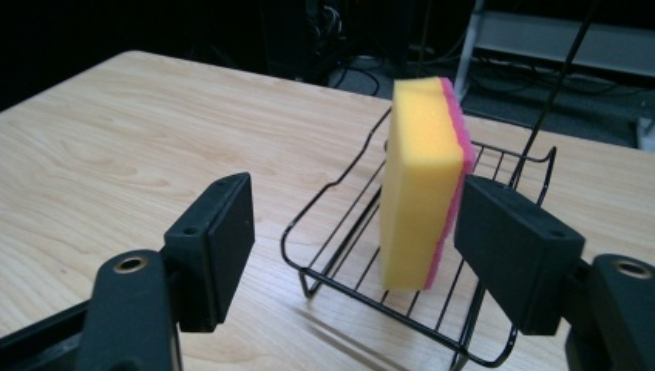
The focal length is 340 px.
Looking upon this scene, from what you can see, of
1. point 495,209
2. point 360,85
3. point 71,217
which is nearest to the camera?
point 495,209

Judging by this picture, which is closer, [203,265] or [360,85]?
[203,265]

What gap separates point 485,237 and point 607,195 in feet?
0.981

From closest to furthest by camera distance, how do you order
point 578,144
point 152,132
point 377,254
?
point 377,254
point 578,144
point 152,132

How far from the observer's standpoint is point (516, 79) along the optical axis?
166.6 centimetres

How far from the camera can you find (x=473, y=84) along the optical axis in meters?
1.666

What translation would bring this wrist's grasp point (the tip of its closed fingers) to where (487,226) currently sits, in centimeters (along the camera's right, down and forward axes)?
(3.3, 0.4, -2.6)

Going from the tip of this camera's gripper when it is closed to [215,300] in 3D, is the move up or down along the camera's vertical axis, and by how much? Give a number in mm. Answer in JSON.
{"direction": "down", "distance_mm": 19}

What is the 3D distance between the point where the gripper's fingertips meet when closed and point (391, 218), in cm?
6.5

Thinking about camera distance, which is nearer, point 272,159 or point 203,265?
point 203,265

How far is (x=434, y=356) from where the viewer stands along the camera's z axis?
21.5cm

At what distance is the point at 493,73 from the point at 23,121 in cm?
186.0

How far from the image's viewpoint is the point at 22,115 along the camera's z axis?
0.471 metres

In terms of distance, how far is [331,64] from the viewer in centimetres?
172.9

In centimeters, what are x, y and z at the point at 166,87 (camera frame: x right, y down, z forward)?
(-24.0, -14.6, 49.8)

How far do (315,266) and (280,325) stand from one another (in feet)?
0.170

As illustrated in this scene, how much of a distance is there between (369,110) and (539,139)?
191 millimetres

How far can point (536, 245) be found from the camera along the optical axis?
0.069 meters

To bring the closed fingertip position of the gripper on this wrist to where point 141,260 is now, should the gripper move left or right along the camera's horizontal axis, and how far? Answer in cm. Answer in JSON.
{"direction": "left", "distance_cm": 4.5}

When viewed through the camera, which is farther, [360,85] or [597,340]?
[360,85]

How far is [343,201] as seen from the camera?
1.029ft

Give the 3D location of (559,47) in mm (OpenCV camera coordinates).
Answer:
(873, -517, 1247)

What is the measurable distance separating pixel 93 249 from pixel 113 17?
4.044 feet

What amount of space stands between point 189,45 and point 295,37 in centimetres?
47.6

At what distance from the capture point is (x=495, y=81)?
1.674 m

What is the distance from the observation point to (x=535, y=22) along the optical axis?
1.241 m

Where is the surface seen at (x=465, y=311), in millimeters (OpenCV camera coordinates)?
(98, 89, 235)
